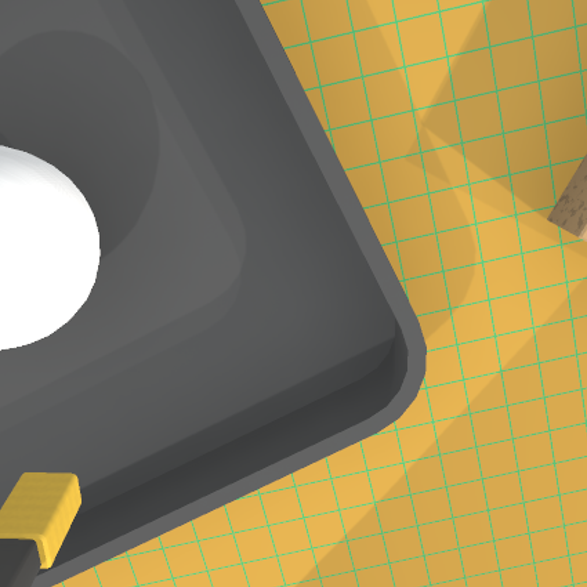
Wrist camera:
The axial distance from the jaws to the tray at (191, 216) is 5.9 inches.
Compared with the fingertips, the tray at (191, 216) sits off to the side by 2.2 inches left.
